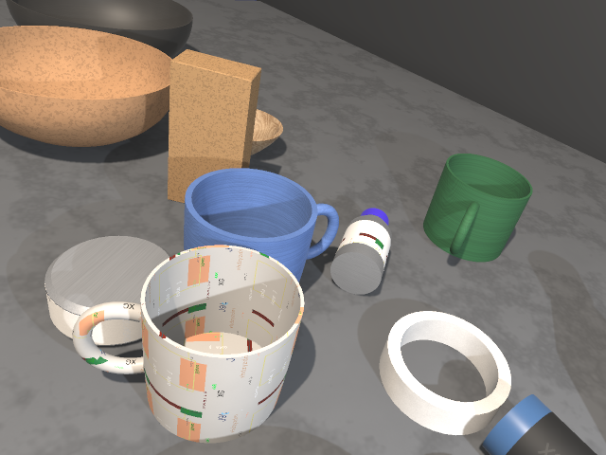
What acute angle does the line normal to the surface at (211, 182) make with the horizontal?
1°
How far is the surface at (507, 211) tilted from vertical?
0°
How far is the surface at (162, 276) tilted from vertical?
0°
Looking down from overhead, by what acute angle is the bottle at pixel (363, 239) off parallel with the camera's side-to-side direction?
72°
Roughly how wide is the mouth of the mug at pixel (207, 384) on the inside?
9 centimetres
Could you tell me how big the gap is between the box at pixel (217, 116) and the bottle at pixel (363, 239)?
11 centimetres
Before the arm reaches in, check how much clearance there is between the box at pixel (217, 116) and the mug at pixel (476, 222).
20 centimetres
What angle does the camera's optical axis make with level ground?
35°
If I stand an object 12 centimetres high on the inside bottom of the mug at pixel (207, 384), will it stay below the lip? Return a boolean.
false
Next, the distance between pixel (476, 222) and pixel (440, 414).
22 centimetres
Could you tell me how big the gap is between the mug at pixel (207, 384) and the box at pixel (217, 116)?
15 centimetres
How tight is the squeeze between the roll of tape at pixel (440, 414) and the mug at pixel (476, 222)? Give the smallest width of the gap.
8 centimetres
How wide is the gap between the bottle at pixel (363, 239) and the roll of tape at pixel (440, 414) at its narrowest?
4 centimetres
